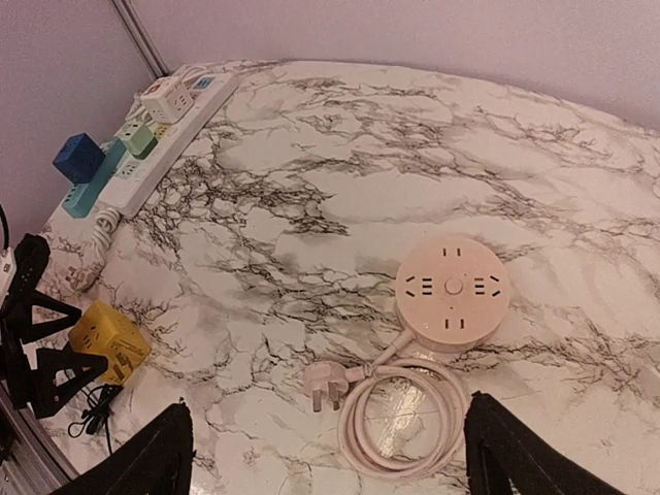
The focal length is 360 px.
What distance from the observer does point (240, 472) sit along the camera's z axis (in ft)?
0.86

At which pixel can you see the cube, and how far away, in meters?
(109, 340), 0.293 meters

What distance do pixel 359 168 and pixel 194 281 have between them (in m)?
0.23

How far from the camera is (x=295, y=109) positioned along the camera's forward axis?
503mm

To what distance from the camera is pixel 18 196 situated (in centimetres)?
51.8

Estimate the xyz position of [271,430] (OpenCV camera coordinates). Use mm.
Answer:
(-43, 161, 279)

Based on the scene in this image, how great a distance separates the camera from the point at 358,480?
0.798 feet

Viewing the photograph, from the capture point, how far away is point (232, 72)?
0.56 metres

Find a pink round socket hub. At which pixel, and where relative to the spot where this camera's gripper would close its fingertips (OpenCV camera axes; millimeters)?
(453,292), offset (108, -13, 186)

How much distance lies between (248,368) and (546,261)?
30.5 centimetres

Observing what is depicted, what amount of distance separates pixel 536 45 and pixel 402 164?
0.903ft

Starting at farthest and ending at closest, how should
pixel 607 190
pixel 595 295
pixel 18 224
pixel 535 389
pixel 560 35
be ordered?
pixel 18 224 → pixel 560 35 → pixel 607 190 → pixel 595 295 → pixel 535 389

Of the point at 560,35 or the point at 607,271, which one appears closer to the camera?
the point at 607,271

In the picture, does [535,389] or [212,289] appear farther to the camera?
[212,289]

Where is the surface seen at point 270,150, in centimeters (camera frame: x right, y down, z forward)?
(-6.9, -12.7, 46.5)

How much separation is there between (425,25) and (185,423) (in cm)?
54.5

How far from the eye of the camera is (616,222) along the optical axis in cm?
29.9

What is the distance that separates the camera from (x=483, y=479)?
0.256 ft

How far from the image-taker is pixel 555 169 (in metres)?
0.35
